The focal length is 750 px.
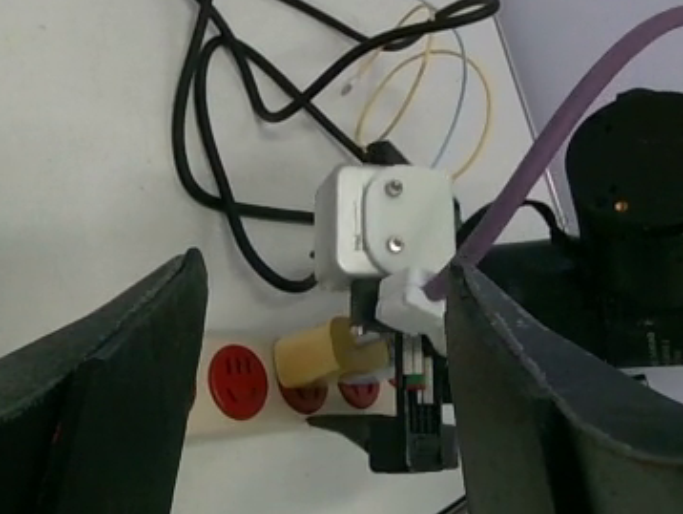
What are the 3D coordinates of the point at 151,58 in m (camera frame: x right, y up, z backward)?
(-0.110, 0.115, -0.427)

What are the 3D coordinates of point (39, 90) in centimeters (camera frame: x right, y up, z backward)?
(-15.1, 8.3, -36.8)

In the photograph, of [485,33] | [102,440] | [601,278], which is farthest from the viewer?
[485,33]

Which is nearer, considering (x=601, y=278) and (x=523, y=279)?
(x=601, y=278)

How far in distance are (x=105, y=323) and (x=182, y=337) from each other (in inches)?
1.07

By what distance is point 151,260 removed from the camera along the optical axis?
0.39 meters

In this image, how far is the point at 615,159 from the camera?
248 millimetres

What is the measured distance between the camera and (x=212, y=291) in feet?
1.38

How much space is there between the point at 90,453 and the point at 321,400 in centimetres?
32.7

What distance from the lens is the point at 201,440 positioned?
0.38m

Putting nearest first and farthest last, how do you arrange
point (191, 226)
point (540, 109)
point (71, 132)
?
point (71, 132) → point (191, 226) → point (540, 109)

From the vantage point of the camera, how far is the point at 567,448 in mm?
68

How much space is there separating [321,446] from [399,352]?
0.18 metres

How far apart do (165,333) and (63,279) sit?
0.835ft

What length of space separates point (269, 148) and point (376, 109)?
136mm

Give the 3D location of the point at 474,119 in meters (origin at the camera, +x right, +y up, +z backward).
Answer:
(0.128, 0.133, -0.711)

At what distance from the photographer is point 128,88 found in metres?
0.41

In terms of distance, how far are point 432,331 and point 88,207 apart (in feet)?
0.66

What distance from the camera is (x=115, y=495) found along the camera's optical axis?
0.329 feet

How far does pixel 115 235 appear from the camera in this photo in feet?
1.25

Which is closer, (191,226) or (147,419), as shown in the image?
(147,419)

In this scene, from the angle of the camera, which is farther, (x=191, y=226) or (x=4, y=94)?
(x=191, y=226)

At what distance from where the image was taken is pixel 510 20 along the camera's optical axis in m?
0.88
